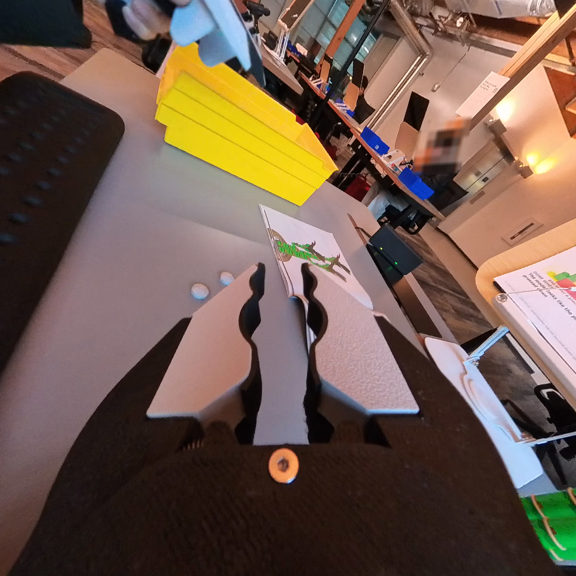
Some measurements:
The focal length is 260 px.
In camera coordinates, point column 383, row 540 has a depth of 1.6 inches.
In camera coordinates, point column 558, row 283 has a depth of 14.0 inches.
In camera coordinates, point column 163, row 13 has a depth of 9.5 inches.
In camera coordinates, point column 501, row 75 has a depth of 104.9 inches.
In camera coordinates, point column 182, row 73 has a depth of 12.4 inches.
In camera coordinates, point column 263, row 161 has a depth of 17.0 inches.
